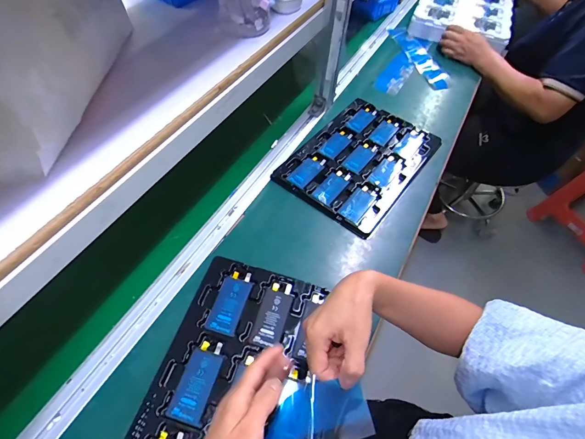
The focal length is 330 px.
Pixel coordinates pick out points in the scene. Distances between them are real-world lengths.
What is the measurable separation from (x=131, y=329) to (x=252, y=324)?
188 millimetres

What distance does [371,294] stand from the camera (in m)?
0.370

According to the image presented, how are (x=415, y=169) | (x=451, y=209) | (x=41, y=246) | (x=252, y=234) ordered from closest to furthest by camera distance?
1. (x=41, y=246)
2. (x=252, y=234)
3. (x=415, y=169)
4. (x=451, y=209)

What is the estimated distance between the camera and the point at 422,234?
1.445m

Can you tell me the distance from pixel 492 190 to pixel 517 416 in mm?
1358

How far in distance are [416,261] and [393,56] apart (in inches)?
34.96

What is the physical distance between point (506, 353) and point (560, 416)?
10.1 cm

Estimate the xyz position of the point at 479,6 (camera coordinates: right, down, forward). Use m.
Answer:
(0.522, -0.594, 0.927)

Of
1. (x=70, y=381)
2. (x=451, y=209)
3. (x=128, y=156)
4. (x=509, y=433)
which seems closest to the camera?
(x=509, y=433)

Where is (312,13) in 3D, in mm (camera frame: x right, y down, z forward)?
(37, -373, 600)

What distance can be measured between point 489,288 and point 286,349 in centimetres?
146.0

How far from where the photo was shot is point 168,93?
0.444m

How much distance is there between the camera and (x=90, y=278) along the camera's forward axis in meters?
0.608

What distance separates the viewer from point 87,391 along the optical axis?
0.452 metres

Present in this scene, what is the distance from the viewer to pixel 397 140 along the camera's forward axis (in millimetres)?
747

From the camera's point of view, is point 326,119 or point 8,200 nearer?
point 8,200

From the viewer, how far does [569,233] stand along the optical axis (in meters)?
1.347

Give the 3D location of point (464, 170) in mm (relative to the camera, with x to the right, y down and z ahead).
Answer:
(614, -176, 1184)

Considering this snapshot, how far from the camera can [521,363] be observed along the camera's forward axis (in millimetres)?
317

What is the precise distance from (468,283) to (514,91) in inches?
37.99

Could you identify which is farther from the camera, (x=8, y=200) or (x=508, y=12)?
(x=508, y=12)

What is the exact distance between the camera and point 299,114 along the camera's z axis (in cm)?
77.5

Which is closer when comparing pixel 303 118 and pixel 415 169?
pixel 415 169
